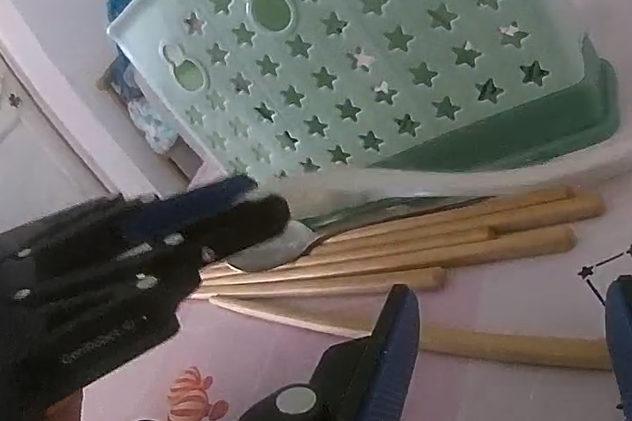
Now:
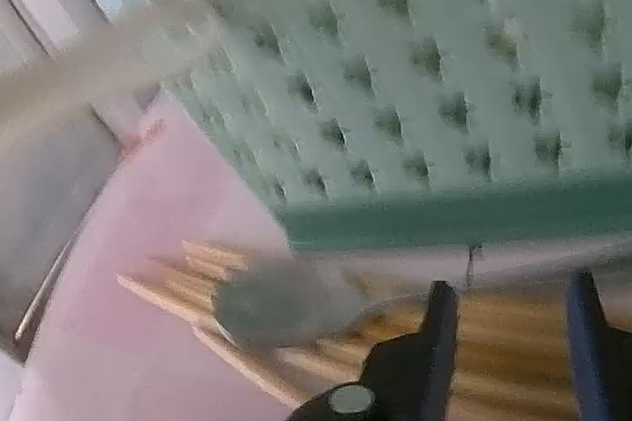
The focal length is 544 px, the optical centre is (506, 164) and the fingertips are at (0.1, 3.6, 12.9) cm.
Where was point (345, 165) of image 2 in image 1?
[296, 161]
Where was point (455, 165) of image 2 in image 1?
[357, 145]
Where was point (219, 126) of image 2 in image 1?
[221, 148]
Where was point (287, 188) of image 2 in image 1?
[262, 182]
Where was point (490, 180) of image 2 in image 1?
[379, 151]
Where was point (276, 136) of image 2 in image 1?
[255, 148]
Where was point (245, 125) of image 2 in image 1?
[236, 144]
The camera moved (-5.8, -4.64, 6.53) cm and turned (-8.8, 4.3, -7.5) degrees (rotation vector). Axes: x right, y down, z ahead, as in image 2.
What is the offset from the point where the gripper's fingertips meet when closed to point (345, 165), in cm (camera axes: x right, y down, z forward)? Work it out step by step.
Same point in image 1: (296, 161)
Lens distortion: small
With the camera's turn undone = (296, 161) rotated by (8.8, -4.3, 7.5) degrees = (252, 44)
Shift in y = 44 - 165 = -121 px
Pixels from centre = 44 - 164 = -120 px
Depth = (focal length * move down - pixels from centre * move ahead) / shift = (544 * (-4.64) - (-120) * 6.53) / (-121) = (-2524.16 - (-783.6)) / (-121) = -1740.56 / (-121) = 14.4 cm
Right of the camera = (x - centre x) * depth / focal length = (345 - 506) * 14.4 / 544 = -4.3 cm
Down from the camera = (y - centre y) * depth / focal length = (165 - 164) * 14.4 / 544 = 0.0 cm
Offset = (right, down, depth) - fingertips = (-4.3, 0.0, 14.4) - (0.1, 3.6, 12.9) = (-4.4, -3.6, 1.5) cm
Between the fingers? no
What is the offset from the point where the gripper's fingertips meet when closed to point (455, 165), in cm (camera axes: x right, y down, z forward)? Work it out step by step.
Same point in image 1: (357, 145)
Lens distortion: small
With the camera's turn undone = (357, 145) rotated by (8.8, -4.3, 7.5) degrees = (318, 36)
Shift in x = 318 - 455 = -137 px
Pixels from centre = 318 - 506 = -188 px
Depth = (focal length * move right - pixels from centre * move ahead) / shift = (544 * (-5.8) - (-188) * 6.53) / (-137) = (-3155.2 - (-1227.64)) / (-137) = -1927.56 / (-137) = 14.1 cm
Right of the camera = (x - centre x) * depth / focal length = (455 - 506) * 14.1 / 544 = -1.3 cm
Down from the camera = (y - centre y) * depth / focal length = (165 - 164) * 14.1 / 544 = 0.0 cm
Offset = (right, down, depth) - fingertips = (-1.3, 0.0, 14.1) - (0.1, 3.6, 12.9) = (-1.4, -3.6, 1.2) cm
Between the fingers? no
